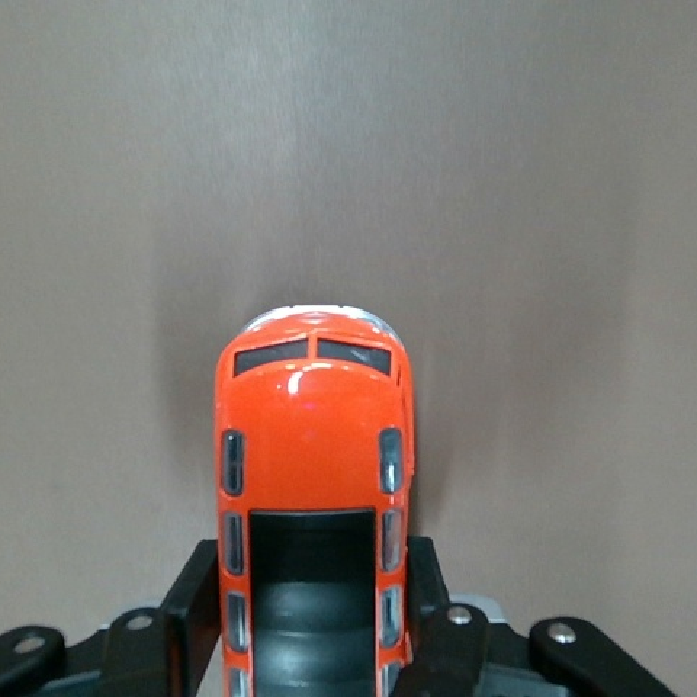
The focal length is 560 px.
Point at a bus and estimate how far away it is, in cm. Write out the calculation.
Position in the image: (312, 381)
Endpoints: (218, 500), (408, 500)
Size in the image = 408 - 218 = 190 px
True size: about 4.2 cm
Distance from the camera = focal length * true size / size in the image = 560 * 4.2 / 190 = 12.4 cm
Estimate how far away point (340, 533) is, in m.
0.122
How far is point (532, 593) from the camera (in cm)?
17.9
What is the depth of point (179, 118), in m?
0.167
